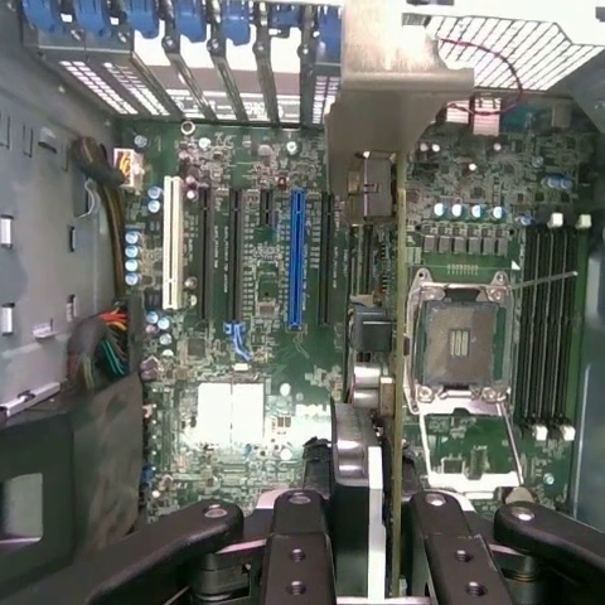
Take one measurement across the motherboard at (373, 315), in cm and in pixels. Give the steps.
Real span ≈ 30.3 cm
Endpoints: (145, 318), (580, 313)
Span in pixels = √((580 - 145)² + (318 - 313)²) = 435 px
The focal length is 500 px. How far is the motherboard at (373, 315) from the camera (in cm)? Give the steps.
Distance = focal length × real span / span in pixels = 500 × 30.3 / 435 = 34.8 cm
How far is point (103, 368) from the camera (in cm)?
29.4
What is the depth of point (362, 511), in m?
0.112
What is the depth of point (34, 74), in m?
0.230
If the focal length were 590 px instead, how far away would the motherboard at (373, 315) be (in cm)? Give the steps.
Distance = focal length × real span / span in pixels = 590 × 30.3 / 435 = 41.1 cm
